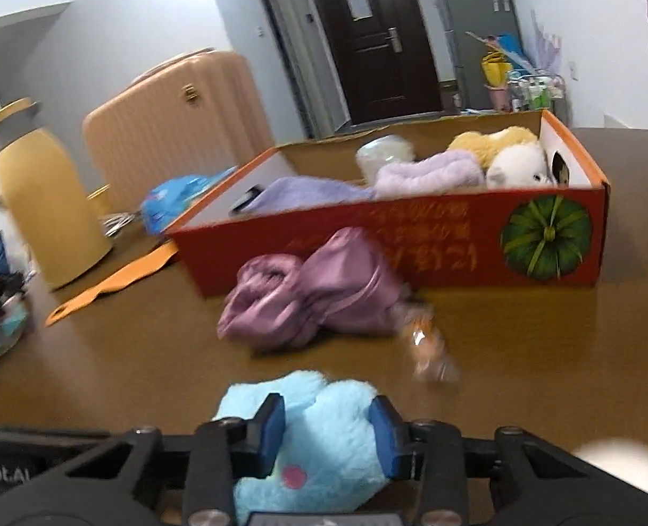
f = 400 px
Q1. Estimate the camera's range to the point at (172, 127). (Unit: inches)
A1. 22.2

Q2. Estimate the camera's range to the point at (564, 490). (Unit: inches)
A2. 2.2

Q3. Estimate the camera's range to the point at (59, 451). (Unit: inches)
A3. 5.4

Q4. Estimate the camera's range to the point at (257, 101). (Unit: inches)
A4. 24.7

